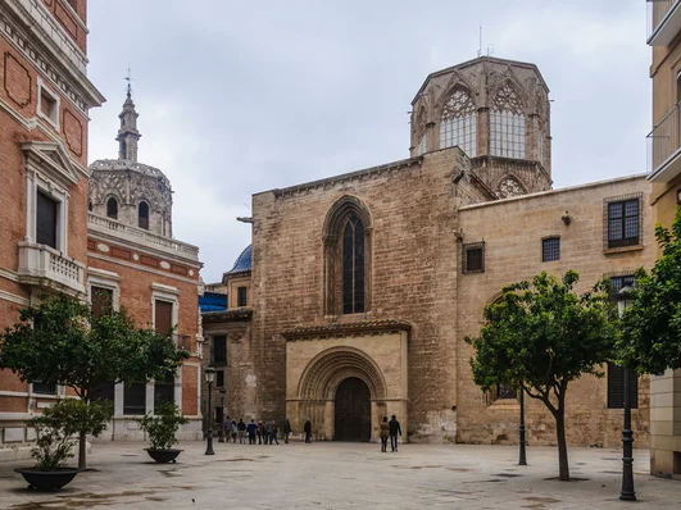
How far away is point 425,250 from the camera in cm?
3436

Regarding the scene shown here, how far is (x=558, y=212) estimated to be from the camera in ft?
101

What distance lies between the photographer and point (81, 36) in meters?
23.4

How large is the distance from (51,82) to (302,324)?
63.2 ft

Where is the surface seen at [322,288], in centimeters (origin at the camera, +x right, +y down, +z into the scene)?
(-87, 165, 3740)

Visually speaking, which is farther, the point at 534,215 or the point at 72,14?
the point at 534,215

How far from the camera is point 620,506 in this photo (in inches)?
483

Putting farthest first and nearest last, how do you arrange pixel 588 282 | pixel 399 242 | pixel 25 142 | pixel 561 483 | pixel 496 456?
pixel 399 242 → pixel 588 282 → pixel 496 456 → pixel 25 142 → pixel 561 483

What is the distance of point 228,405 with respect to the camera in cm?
3984

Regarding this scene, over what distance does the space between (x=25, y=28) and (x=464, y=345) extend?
68.4 ft

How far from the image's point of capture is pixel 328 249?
125 feet

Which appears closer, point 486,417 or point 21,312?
point 21,312

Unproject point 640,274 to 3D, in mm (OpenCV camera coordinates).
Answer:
(4331, 287, 11188)

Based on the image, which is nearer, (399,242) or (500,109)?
(399,242)

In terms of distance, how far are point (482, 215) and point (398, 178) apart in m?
4.95

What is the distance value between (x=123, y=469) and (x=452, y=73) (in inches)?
1270

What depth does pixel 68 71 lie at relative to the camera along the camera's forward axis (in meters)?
22.1

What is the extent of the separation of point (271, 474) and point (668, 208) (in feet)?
34.5

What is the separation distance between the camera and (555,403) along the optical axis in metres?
29.0

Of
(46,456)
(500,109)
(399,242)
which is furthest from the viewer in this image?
(500,109)

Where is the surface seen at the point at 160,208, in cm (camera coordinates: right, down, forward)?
(-1380, -360, 5911)

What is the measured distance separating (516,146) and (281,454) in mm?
24703

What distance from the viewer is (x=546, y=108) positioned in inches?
1776
